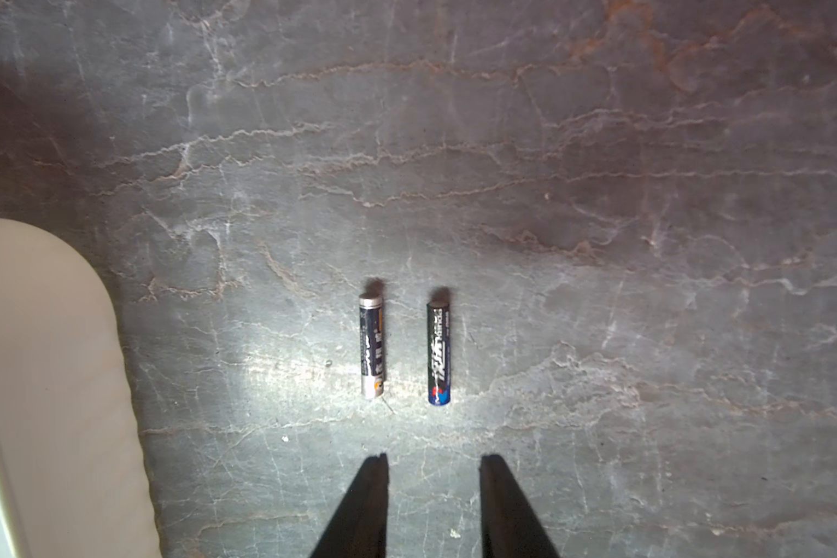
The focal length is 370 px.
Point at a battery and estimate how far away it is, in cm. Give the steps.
Location: (370, 301)
Edge pixels: (370, 294), (373, 398)
Size in the image = √((373 − 370)² + (398 − 294)²) = 104 px
Physical size ≈ 4.3 cm
Distance from the camera = focal length × physical size / size in the image = 370 × 4.3 / 104 = 15.3 cm
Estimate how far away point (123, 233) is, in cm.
15.8
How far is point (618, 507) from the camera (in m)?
0.179
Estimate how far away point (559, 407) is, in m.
0.169
